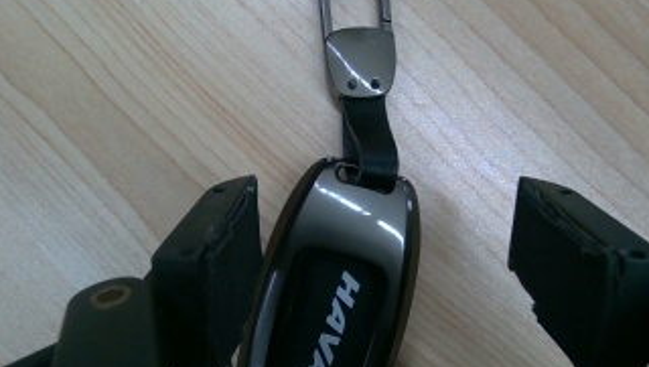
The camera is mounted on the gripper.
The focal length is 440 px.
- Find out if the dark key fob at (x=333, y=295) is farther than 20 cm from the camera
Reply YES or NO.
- NO
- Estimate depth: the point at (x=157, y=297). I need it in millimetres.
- approximately 69 mm
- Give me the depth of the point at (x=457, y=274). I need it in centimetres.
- approximately 13.0 cm
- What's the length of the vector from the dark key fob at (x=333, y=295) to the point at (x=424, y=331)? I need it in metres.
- approximately 0.035 m
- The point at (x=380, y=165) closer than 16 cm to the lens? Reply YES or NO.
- YES
